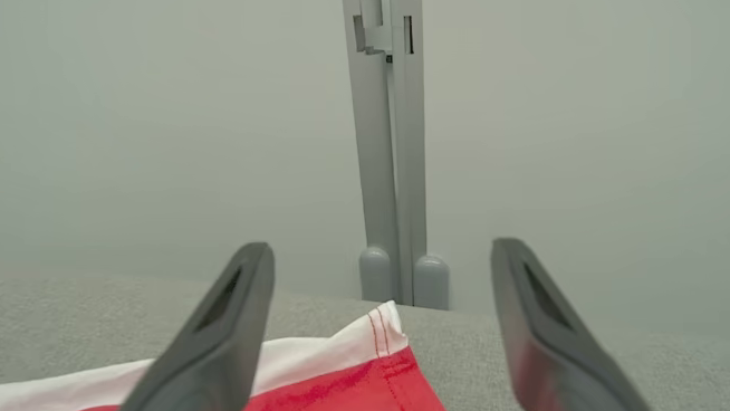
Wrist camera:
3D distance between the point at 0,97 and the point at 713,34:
82.5 cm
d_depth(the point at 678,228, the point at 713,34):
7.5 cm
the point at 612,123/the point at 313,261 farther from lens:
the point at 313,261
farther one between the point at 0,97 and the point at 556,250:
the point at 0,97
